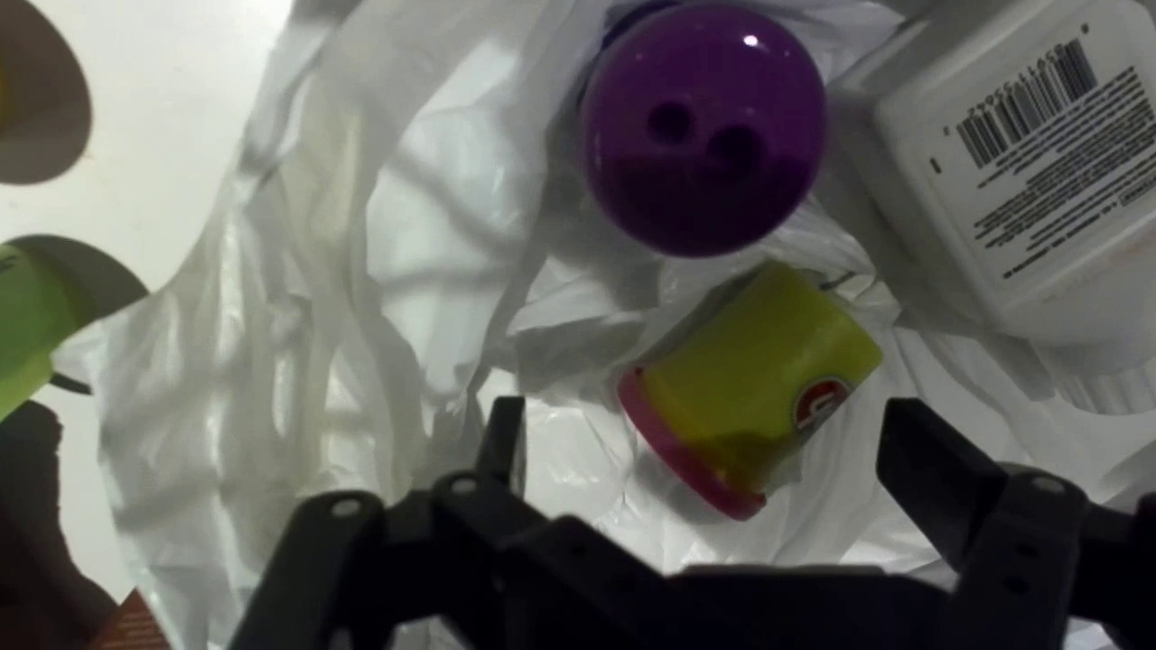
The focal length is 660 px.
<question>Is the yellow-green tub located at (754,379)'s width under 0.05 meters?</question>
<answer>Yes.</answer>
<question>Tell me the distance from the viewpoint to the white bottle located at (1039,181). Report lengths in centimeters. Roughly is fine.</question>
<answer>14 centimeters.</answer>
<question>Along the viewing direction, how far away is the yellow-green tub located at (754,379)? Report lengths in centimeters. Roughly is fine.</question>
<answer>16 centimeters.</answer>
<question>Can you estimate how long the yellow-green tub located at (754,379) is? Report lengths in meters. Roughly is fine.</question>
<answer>0.06 meters.</answer>
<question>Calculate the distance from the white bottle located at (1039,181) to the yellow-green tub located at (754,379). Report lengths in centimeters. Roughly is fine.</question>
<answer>7 centimeters.</answer>
